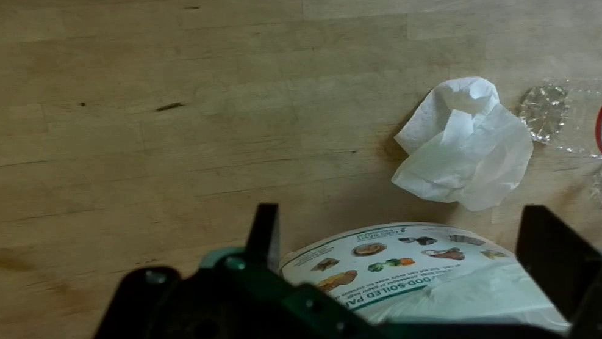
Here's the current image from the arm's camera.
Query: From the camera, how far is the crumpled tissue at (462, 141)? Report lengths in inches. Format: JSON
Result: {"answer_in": 14.8}
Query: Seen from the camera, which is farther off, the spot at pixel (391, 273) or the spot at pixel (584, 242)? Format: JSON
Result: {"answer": "spot at pixel (391, 273)"}
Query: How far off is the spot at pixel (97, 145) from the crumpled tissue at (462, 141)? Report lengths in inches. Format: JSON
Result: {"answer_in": 11.9}
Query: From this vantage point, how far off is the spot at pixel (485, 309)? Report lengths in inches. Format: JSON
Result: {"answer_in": 8.8}
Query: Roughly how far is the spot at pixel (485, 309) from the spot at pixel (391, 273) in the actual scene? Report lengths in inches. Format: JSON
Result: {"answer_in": 3.4}
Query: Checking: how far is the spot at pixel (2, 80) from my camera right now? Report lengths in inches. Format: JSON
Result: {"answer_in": 13.7}
